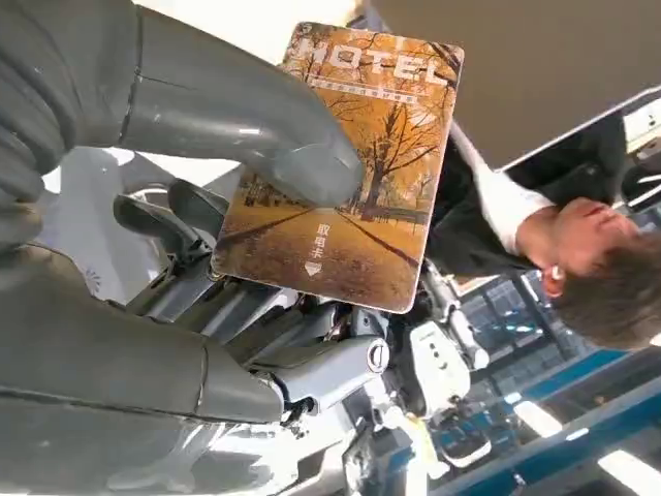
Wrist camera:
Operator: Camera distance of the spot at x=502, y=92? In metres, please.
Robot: About 0.36 m.
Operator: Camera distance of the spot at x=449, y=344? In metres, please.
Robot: About 1.97 m.
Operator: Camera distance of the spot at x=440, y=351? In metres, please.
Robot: About 1.93 m.
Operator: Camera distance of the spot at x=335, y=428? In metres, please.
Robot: About 5.25 m.
